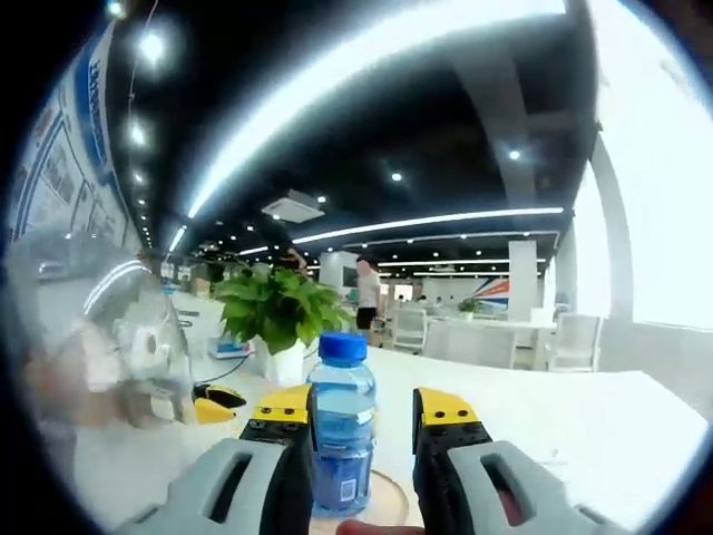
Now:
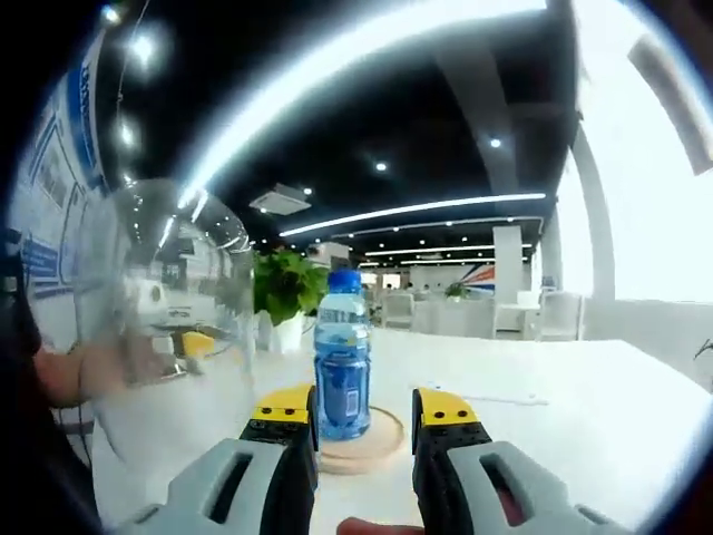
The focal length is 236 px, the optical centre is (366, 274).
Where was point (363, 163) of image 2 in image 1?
[378, 172]
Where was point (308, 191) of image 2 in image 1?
[321, 199]
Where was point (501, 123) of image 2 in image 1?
[520, 133]
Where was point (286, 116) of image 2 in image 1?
[300, 122]
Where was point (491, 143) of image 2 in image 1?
[510, 154]
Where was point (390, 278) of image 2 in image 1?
[402, 288]
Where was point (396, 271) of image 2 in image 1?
[408, 282]
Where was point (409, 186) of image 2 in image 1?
[424, 197]
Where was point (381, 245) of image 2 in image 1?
[394, 256]
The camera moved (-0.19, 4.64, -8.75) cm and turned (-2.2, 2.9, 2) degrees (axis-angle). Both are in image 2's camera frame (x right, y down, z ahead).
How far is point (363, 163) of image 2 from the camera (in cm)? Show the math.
Same point in image 1: (378, 172)
Lens distortion: too large to triangulate
Estimated depth ≈ 313.2 cm
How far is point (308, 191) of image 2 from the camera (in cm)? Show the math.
Same point in image 1: (321, 199)
Lens distortion: small
Without the rotation = (321, 199) rotated by (2.2, -2.9, -2) degrees = (305, 190)
Disparity in x = 305 - 308 = -3 px, too small to triangulate
Estimated depth ≈ 392.8 cm
